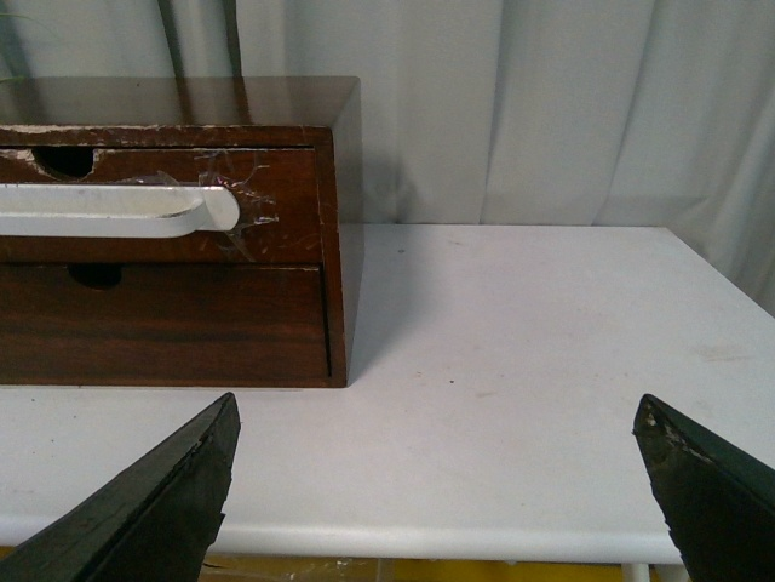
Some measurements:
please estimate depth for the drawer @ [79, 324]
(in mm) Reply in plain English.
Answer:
The distance between the camera and the drawer @ [79, 324] comes out to 360 mm.
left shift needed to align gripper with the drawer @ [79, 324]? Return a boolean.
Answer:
True
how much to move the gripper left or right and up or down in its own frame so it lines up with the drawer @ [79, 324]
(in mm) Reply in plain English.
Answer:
The alignment correction needed for the drawer @ [79, 324] in gripper coordinates is 241 mm to the left and 129 mm down.
